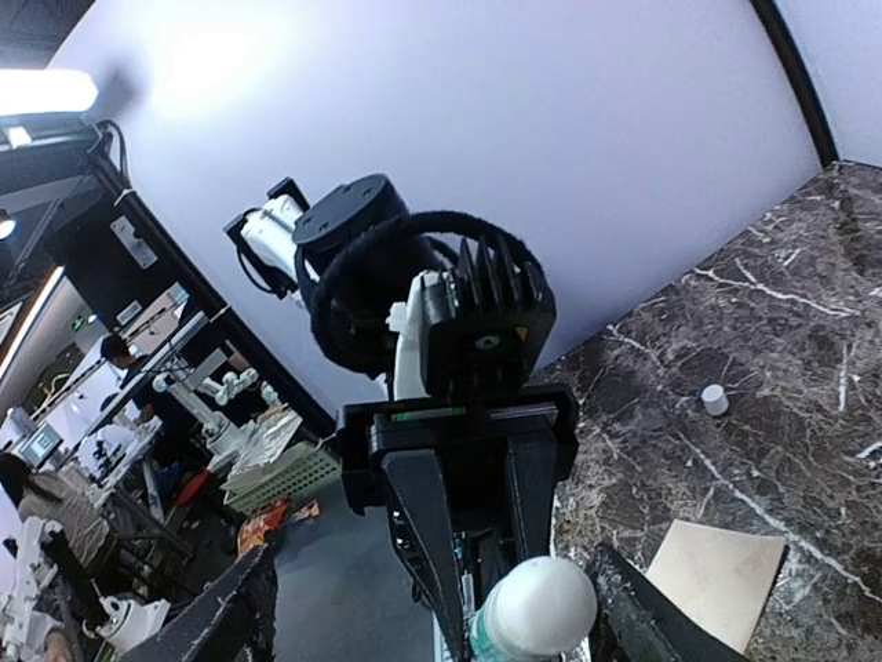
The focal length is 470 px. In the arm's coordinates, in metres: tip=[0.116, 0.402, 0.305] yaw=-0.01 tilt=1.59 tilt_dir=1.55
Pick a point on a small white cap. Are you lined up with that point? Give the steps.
Small white cap: at (714, 399)
Where the gripper would land if it went straight down: below the image
Error right in the image ≈ 0.148 m
Error up in the image ≈ 0.281 m
Image right, in the arm's axes = (cos(yaw), sin(yaw)) = (cos(-0.01), sin(-0.01)) = (1.000, -0.010)
Image up, in the arm's axes = (-sin(yaw), cos(yaw)) = (0.010, 1.000)
Move = error right × image right + error up × image up = 0.148 × (1.000, -0.010) + 0.281 × (0.010, 1.000) = (0.151, 0.280) m
New position = tip + move = (0.116, 0.402) + (0.151, 0.280) = (0.267, 0.682) m
Distance to move = √(0.151² + 0.280²) = 0.318 m
Lined up (within 0.02 m)? 0.318 ≥ 0.02, so no
